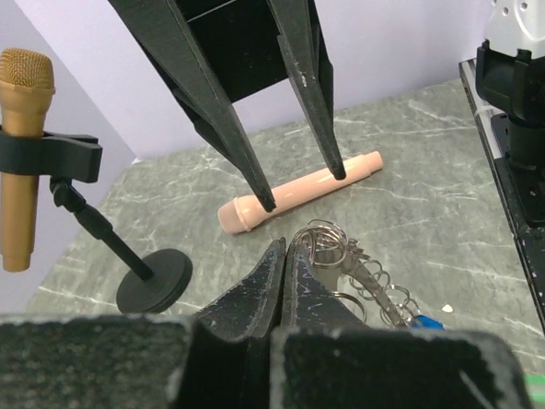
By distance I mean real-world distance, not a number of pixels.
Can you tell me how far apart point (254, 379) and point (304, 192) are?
0.49 metres

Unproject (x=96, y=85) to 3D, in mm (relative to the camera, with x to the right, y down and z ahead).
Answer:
(-351, -239, 824)

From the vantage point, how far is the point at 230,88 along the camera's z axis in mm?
210

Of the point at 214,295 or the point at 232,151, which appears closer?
the point at 232,151

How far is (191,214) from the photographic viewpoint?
658 mm

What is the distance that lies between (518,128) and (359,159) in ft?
0.65

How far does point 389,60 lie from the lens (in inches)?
26.57

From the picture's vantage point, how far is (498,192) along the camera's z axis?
43.1 centimetres

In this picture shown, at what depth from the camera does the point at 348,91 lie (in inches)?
28.72

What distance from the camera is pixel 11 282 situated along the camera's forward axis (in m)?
0.65

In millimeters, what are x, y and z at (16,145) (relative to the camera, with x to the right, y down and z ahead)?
(-247, -58, 404)

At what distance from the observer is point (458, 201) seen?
443 mm

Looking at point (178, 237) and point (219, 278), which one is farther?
point (178, 237)

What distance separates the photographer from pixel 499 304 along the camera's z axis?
33.7 cm

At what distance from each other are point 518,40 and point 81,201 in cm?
46.9

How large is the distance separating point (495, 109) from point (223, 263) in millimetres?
430

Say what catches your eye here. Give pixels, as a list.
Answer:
- keyring [334,251]
